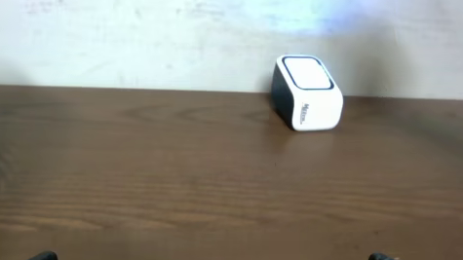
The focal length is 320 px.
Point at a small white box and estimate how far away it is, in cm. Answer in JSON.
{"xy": [307, 92], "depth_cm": 48.8}
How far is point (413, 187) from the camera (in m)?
0.41
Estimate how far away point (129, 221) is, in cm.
32.3
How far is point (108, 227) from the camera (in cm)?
31.4
